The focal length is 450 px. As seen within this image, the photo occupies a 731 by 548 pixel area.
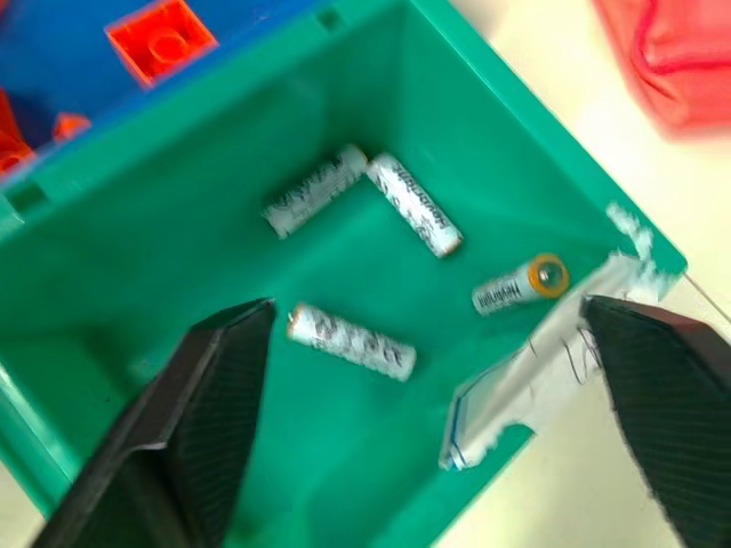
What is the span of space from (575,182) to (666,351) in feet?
0.226

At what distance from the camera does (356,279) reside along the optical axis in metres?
0.200

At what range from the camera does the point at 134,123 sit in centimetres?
10.8

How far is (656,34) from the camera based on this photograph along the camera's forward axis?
22.7cm

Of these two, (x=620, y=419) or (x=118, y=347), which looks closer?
(x=620, y=419)

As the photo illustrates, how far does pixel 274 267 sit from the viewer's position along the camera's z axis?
0.192 metres

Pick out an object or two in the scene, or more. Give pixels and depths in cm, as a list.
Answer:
- green bin (480,103): 13.6 cm

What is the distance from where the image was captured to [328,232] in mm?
202

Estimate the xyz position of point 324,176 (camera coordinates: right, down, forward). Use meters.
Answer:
(-0.016, -0.041, 0.192)

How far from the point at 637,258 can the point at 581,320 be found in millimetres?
28

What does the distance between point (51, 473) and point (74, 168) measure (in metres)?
0.077

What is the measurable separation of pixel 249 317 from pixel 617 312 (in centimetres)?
7.2

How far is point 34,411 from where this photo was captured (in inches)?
4.47

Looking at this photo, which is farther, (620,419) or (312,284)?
(312,284)

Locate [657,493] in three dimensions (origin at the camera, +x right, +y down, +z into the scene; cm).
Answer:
(5.0, 3.7, 7.6)

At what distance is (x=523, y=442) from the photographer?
0.118m

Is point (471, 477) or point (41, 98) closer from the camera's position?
point (471, 477)

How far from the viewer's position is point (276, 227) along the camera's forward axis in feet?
0.605
